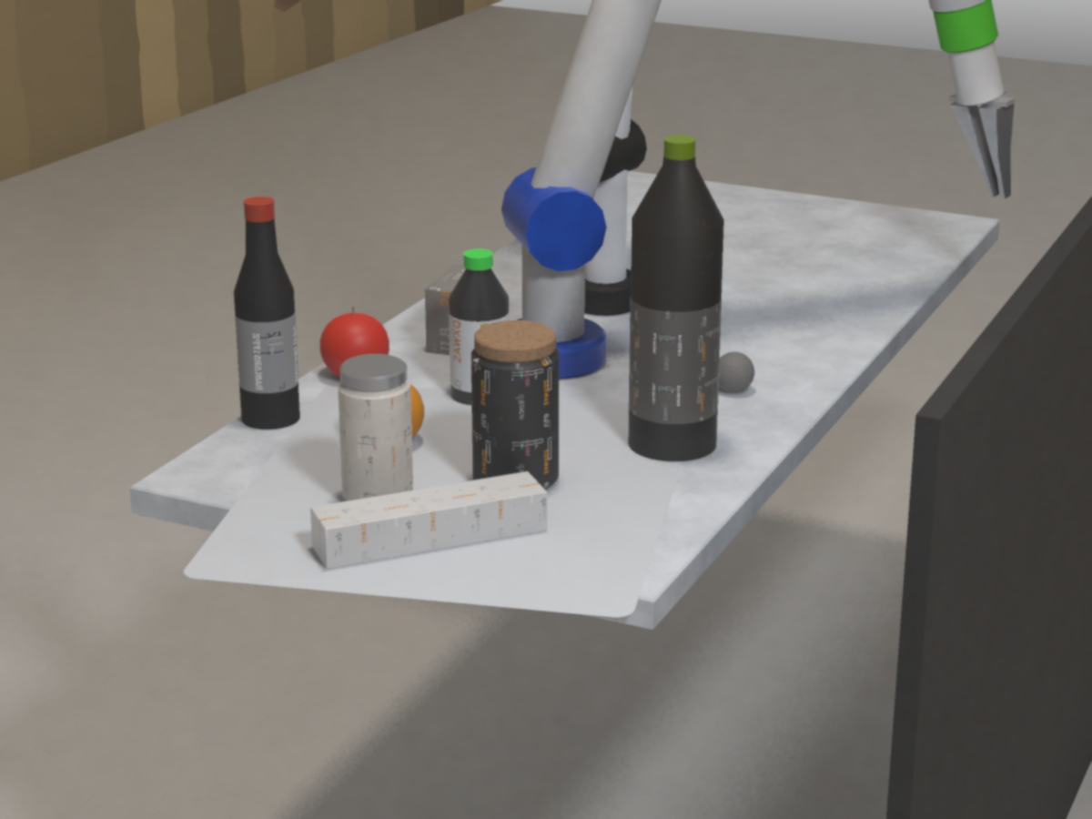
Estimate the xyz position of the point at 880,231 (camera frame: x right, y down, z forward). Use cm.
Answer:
(43.1, -22.9, 272.9)

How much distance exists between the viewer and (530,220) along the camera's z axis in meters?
2.187

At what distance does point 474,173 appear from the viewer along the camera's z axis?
5138 mm

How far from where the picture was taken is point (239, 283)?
2.090 meters

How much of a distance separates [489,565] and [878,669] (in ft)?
3.932

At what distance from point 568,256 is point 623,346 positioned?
17.5 centimetres

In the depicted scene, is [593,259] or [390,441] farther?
[593,259]

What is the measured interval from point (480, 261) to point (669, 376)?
250mm

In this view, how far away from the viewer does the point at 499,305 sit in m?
2.157

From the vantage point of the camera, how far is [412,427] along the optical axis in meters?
2.071

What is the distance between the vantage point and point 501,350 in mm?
1931

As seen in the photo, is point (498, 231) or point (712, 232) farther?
point (498, 231)

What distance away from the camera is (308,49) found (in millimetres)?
6081

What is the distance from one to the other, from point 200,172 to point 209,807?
2.788 m

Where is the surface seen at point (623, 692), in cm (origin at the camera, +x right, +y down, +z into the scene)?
(10.5, 38.2, 286.2)

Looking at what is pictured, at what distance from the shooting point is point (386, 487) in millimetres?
1944

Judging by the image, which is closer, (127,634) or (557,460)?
(557,460)
